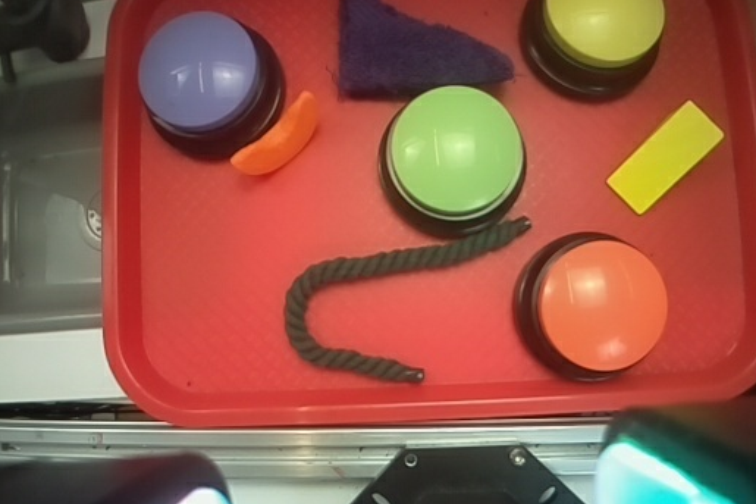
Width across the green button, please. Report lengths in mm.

83

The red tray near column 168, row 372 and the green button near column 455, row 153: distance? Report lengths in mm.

217

